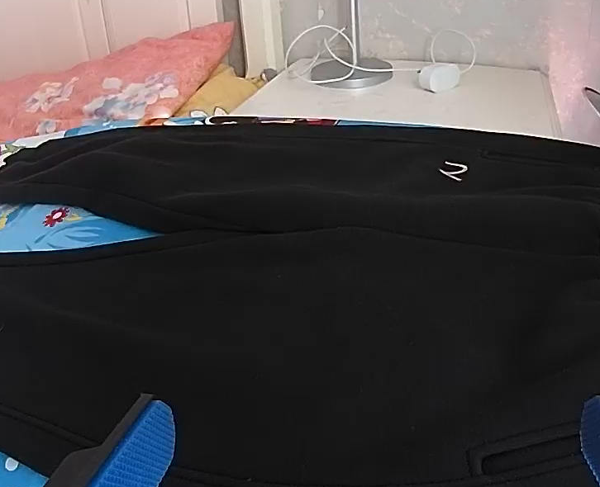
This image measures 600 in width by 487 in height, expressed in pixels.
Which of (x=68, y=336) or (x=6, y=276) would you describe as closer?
(x=68, y=336)

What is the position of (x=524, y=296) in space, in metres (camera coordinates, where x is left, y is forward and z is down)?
(-0.160, 0.340, 0.038)

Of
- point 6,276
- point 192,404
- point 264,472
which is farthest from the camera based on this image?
point 6,276

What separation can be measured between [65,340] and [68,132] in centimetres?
54.7

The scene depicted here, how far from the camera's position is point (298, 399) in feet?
0.994

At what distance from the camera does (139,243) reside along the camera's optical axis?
1.510ft

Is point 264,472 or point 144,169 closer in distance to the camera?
point 264,472

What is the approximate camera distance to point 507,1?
834 millimetres

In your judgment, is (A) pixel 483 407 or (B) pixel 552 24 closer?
(A) pixel 483 407

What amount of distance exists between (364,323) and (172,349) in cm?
13.6

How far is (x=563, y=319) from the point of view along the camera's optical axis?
0.309 metres

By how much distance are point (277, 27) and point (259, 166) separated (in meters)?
0.583

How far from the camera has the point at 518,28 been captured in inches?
33.70

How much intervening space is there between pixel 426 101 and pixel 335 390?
1.945ft

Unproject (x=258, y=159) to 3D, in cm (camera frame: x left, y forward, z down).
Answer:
(4.6, 54.3, -8.9)

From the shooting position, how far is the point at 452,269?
1.210 ft

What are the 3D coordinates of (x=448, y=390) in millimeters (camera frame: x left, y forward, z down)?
(-87, 287, 88)

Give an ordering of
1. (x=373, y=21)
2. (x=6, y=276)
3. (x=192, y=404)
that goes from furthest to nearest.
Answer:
(x=373, y=21), (x=6, y=276), (x=192, y=404)

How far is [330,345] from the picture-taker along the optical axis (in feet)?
1.090

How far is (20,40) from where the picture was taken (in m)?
1.212

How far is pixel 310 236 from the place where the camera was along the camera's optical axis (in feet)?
1.342

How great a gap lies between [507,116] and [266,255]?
494 millimetres

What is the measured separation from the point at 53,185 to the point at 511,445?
575 mm
